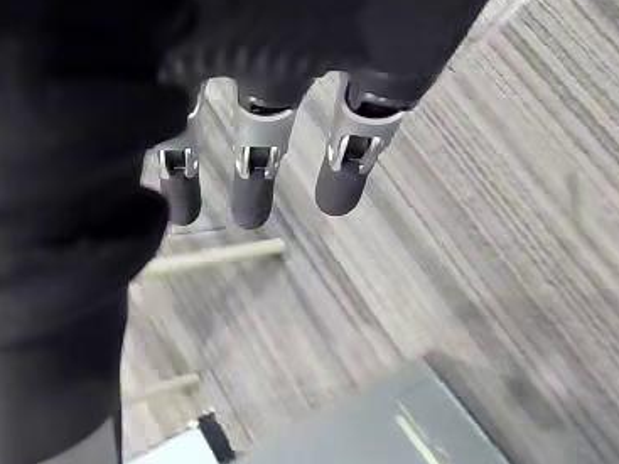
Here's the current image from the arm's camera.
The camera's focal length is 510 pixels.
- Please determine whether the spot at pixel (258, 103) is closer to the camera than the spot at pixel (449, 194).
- Yes.
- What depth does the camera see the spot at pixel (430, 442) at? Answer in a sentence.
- From the viewpoint of this photo, the spot at pixel (430, 442) is 580mm away.
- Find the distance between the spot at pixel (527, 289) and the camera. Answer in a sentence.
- The depth of the spot at pixel (527, 289) is 644mm.
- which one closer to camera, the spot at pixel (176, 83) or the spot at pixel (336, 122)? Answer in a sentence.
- Between the spot at pixel (176, 83) and the spot at pixel (336, 122), the lens is nearest to the spot at pixel (176, 83).
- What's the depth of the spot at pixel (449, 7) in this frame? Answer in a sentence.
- The spot at pixel (449, 7) is at a depth of 68mm.
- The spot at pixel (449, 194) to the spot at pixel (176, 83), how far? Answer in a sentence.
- A string stretched from the spot at pixel (449, 194) to the spot at pixel (176, 83) would measure 642mm.
